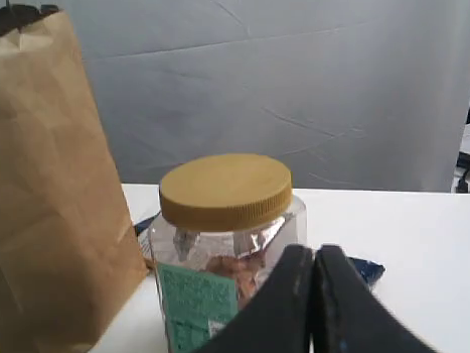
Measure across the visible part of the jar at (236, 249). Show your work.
Physical size ~ 11.2 cm
Endpoints: (155, 265), (305, 236)
Size in pixels = sqrt((305 - 155)**2 + (265 - 236)**2) = 153 px
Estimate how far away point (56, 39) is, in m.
0.33
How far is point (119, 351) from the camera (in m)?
0.42
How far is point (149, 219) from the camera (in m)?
0.58
